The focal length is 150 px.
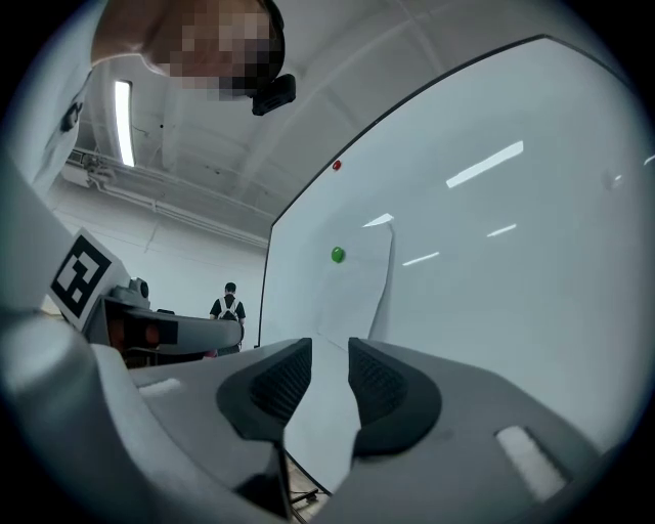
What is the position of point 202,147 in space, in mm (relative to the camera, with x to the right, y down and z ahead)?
(-2305, -2071, 1992)

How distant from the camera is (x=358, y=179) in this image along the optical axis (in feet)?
1.01

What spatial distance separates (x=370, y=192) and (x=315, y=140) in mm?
2721

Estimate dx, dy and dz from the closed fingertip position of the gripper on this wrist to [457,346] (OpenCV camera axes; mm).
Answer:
(142, 36, 13)

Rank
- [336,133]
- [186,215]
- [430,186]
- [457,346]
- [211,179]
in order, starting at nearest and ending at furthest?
[457,346] → [430,186] → [336,133] → [186,215] → [211,179]

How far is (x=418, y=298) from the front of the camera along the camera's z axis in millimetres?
169

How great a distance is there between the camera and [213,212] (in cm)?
277.8

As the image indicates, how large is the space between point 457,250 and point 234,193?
13.332 ft

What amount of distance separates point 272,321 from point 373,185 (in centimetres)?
48.9

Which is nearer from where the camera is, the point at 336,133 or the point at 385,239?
the point at 385,239

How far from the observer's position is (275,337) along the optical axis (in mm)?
437

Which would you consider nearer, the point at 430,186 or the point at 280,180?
the point at 430,186

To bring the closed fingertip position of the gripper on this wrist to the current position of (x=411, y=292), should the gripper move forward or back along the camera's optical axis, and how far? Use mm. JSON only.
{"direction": "forward", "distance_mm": 71}

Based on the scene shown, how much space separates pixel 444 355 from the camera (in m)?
0.13

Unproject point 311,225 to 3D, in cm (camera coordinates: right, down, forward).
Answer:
(-4.4, -9.6, 41.9)

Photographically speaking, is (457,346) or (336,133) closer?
(457,346)

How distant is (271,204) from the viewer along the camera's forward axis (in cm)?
349.4

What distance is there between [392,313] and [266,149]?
3.12 metres

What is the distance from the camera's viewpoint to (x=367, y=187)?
0.919 ft

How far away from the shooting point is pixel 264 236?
135.45 inches

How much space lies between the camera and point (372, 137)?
0.999ft

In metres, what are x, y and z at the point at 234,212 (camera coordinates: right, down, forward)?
(-2.076, -1.076, 3.088)

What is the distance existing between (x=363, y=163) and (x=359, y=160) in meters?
0.02

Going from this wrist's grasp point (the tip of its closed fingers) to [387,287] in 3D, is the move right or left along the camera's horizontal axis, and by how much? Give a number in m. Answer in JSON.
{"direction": "right", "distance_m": 0.090}

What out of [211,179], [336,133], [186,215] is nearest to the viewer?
[336,133]

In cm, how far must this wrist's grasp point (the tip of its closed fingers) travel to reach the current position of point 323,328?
19.3

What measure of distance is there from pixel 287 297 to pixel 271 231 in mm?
412
